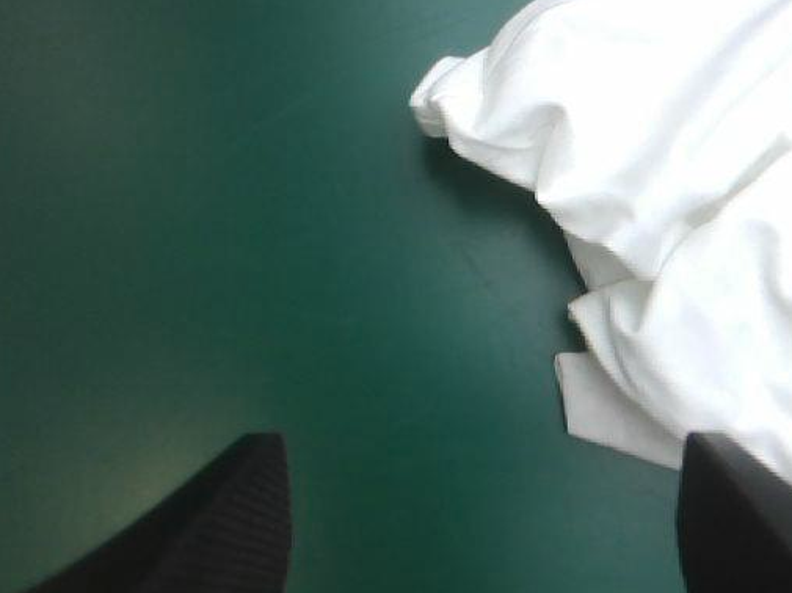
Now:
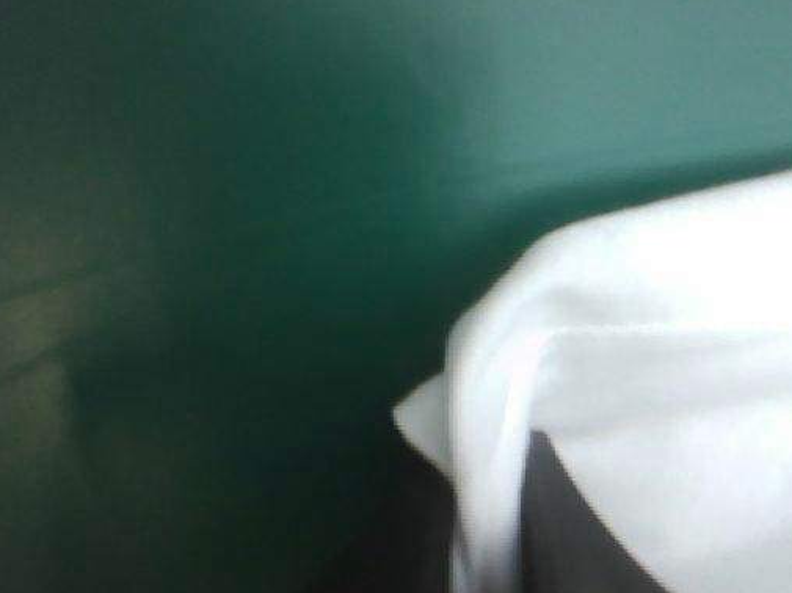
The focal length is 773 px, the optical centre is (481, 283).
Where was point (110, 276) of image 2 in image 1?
[392, 33]
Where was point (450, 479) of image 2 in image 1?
on the gripper
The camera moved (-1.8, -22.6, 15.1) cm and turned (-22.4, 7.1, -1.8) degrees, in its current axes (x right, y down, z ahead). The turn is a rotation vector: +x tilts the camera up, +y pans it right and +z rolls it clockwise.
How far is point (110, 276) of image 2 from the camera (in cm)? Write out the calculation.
Match in image 1: (392, 33)
Lens distortion: small
Corrected for the turn = (392, 33) rotated by (22.4, -7.1, 1.8) degrees = (272, -392)
Parallax in y = -392 - 276 = -668 px
Pixels from centre = -392 - 283 = -675 px
Depth = (focal length * move down - pixels from centre * move ahead) / parallax = (773 * (-22.6) - (-675) * 15.1) / (-668) = (-17469.8 - (-10192.5)) / (-668) = -7277.3 / (-668) = 10.9 cm
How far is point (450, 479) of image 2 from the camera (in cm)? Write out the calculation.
Match in image 1: it moves with the camera, so can't triangulate
Depth by eye: about 9.9 cm
